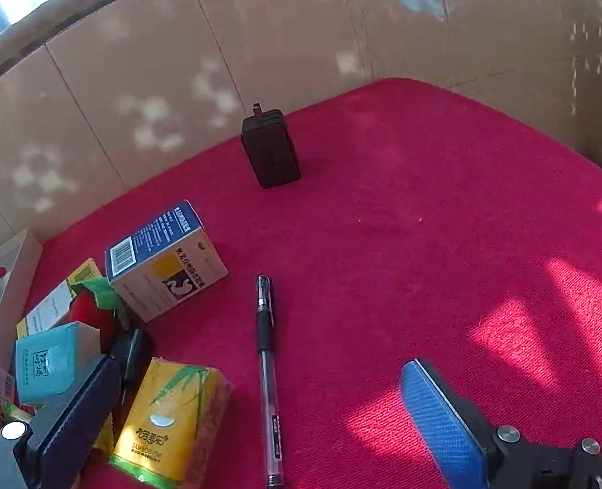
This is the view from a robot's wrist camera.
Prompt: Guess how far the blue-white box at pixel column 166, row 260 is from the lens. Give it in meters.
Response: 0.230 meters

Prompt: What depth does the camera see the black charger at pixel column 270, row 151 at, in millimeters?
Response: 312 millimeters

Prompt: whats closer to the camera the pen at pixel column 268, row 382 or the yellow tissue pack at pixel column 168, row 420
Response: the yellow tissue pack

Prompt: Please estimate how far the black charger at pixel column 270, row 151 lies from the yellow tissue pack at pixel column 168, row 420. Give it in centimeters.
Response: 24.2 centimeters

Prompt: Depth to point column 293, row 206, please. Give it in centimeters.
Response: 30.7 centimeters

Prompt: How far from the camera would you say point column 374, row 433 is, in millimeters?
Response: 153 millimeters

